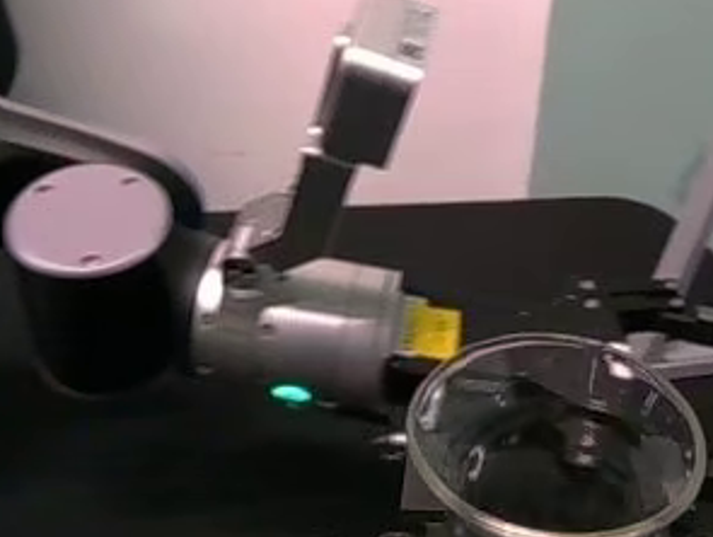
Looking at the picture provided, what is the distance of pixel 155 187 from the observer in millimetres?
393

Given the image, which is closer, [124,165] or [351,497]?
[124,165]

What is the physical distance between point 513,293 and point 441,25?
1.533 ft

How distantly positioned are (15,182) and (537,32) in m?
0.807

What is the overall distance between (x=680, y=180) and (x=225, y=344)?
57.8 cm

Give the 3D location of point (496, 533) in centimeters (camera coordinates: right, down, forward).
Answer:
(2.1, 4.0, 14.6)

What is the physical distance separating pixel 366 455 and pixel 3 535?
0.176m

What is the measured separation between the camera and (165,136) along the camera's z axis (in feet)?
3.506

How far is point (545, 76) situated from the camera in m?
1.105

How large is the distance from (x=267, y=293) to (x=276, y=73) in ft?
2.356

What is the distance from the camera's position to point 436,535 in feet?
0.505

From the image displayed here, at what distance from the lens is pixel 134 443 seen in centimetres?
53.7

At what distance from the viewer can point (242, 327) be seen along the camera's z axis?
37.5cm

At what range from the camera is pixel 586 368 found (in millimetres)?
171

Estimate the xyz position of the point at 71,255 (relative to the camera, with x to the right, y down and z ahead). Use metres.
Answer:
(-0.100, -0.006, 0.357)

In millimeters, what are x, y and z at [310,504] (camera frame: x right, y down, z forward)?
(-21, 117, 497)

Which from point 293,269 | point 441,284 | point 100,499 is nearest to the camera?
point 293,269

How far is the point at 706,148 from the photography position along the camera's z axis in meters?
0.783

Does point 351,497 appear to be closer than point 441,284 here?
Yes

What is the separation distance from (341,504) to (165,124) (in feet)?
2.161

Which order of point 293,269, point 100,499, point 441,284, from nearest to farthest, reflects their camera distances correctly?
point 293,269 < point 100,499 < point 441,284

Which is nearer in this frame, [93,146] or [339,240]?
[93,146]

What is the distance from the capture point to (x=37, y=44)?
3.271 feet
